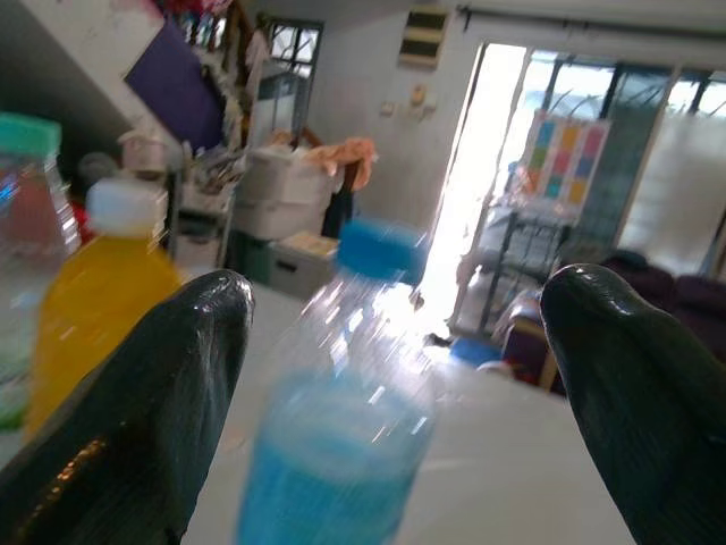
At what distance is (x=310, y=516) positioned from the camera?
0.14m

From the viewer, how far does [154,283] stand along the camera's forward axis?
20.4 cm

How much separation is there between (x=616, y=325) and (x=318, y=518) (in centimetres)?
10.5

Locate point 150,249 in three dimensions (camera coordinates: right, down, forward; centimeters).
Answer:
(-9.5, -0.8, 20.5)

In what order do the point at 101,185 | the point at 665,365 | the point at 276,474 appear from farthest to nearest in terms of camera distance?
the point at 101,185, the point at 276,474, the point at 665,365

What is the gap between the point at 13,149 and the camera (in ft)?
0.74

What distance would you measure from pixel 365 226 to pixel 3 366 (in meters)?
0.20

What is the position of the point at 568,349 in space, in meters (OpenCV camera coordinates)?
(0.040, 0.016, 0.089)

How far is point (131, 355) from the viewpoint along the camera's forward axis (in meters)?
0.06

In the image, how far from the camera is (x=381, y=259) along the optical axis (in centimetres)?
14.9

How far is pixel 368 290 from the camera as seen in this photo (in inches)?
5.91

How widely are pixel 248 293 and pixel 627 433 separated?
0.242ft

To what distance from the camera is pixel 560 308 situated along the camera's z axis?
92mm

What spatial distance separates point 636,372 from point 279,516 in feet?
0.37

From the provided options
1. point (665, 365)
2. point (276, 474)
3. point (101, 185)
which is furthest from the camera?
point (101, 185)

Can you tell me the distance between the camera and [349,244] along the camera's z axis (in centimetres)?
15.1

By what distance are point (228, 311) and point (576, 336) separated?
6.5 centimetres

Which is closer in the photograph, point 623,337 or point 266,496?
point 623,337

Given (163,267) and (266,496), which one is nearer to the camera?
(266,496)

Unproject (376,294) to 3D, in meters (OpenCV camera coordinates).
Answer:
(0.004, 0.009, 0.150)

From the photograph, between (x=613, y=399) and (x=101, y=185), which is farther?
(x=101, y=185)

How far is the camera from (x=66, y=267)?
0.20m

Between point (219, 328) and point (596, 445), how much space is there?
2.74 inches
